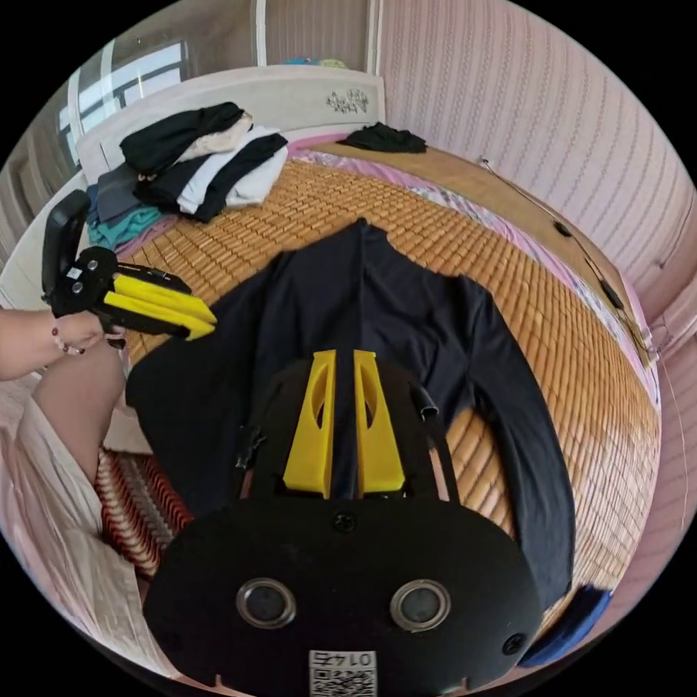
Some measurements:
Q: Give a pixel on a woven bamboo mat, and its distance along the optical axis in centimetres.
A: <297, 214>, 49.9 centimeters
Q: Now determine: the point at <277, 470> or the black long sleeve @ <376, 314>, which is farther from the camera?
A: The black long sleeve @ <376, 314>
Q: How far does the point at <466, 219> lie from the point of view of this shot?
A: About 55.5 centimeters
